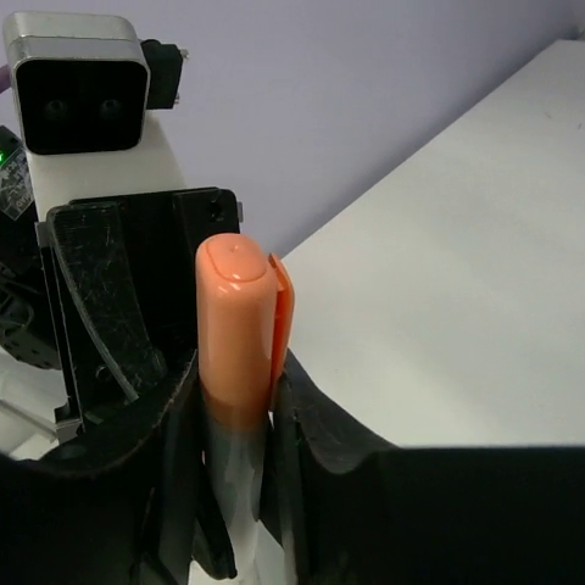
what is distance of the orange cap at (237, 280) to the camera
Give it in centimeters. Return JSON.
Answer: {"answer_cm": 9.5}
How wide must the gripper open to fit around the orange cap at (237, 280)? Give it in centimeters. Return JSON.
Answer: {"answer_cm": 1.6}
